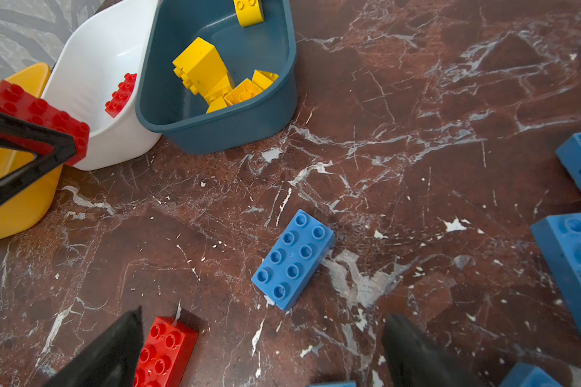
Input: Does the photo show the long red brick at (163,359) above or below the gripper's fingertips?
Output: below
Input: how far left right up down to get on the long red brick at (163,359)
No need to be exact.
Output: left: 7 centimetres, then down: 11 centimetres
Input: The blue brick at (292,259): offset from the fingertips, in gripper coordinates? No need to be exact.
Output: right: 3 centimetres, then down: 5 centimetres, then forward: 8 centimetres
